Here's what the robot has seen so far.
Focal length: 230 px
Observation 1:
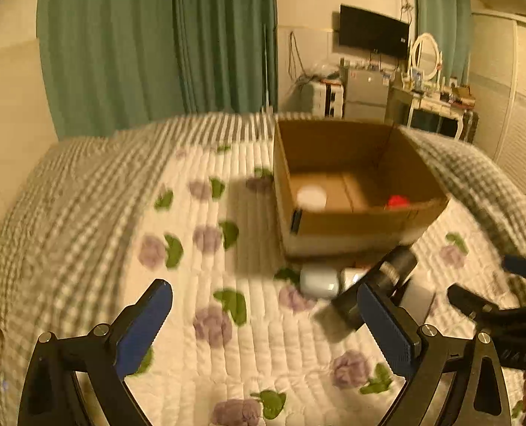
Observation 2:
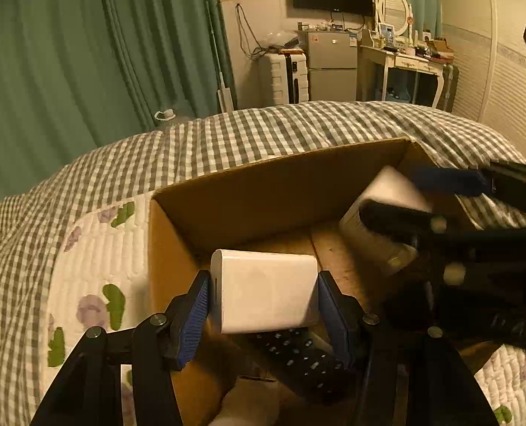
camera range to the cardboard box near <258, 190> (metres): 0.170
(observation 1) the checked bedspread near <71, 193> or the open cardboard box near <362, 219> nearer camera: open cardboard box
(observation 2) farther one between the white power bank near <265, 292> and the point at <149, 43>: point at <149, 43>
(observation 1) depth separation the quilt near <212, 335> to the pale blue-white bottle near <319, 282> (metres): 0.048
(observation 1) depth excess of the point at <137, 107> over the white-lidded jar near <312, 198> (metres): 0.933
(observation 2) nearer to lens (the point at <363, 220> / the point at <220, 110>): point at <363, 220>
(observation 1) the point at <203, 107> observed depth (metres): 2.077
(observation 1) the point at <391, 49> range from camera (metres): 1.520
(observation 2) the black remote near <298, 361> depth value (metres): 0.156
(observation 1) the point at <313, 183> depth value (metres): 0.393
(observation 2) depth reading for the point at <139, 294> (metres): 0.204
